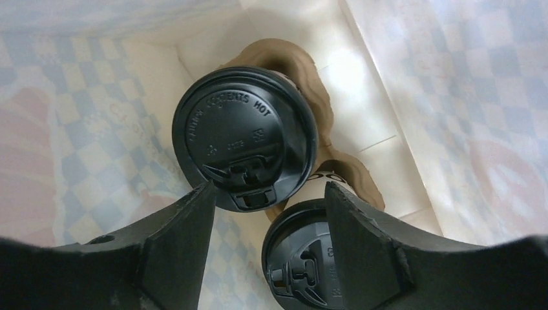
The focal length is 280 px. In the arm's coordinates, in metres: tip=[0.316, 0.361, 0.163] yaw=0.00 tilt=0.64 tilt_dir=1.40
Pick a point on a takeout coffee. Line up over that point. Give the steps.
Takeout coffee: pixel (242, 139)
Where the gripper would land: (267, 179)
Error right in the image ≈ -0.013 m
Error up in the image ≈ 0.024 m
Image right, in the arm's axes = (cos(yaw), sin(yaw)) = (cos(0.00), sin(0.00)) = (1.000, 0.000)
Image up, in the arm's axes = (-sin(yaw), cos(yaw)) = (0.000, 1.000)
Move = error right * image right + error up * image up = -0.013 * (1.000, 0.000) + 0.024 * (0.000, 1.000) = (-0.013, 0.024) m
Target = tip + move = (0.316, 0.361) + (-0.013, 0.024) = (0.303, 0.385) m
Distance to move = sqrt((-0.013)^2 + 0.024^2) = 0.027 m
Lined up to begin with (within 0.02 m)? 0.027 >= 0.02, so no
